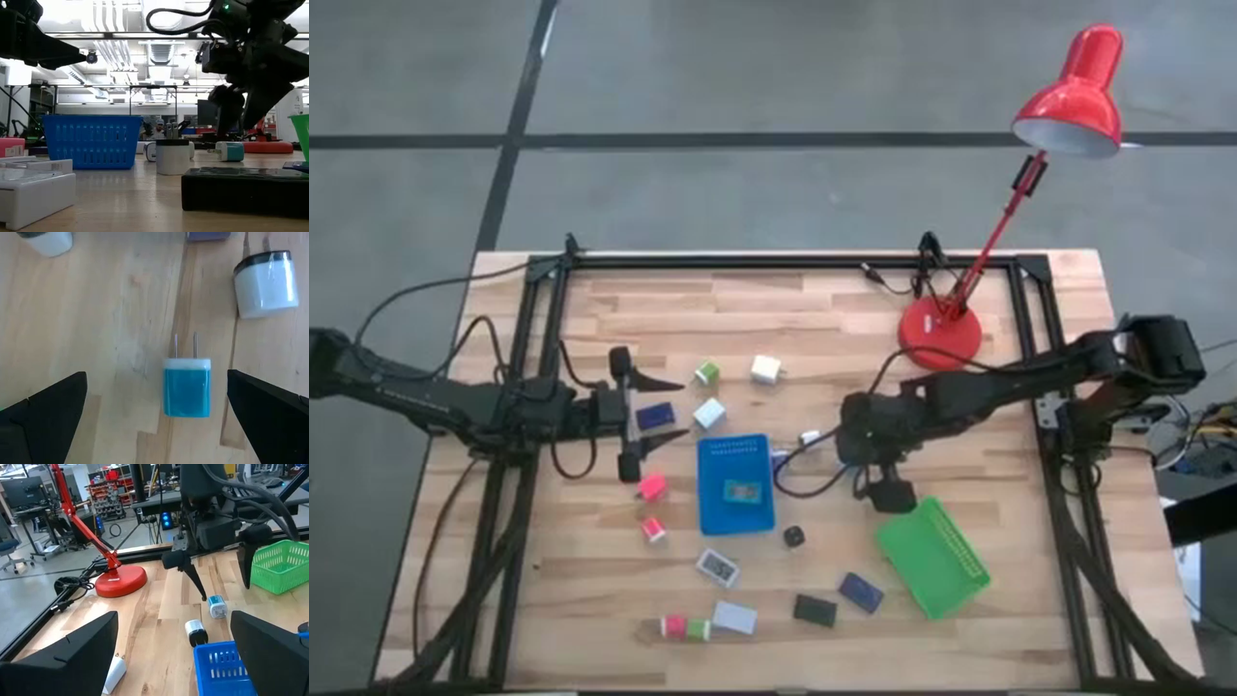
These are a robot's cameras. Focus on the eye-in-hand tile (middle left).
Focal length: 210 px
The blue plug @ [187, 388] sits one inch from the gripper's fingertips.
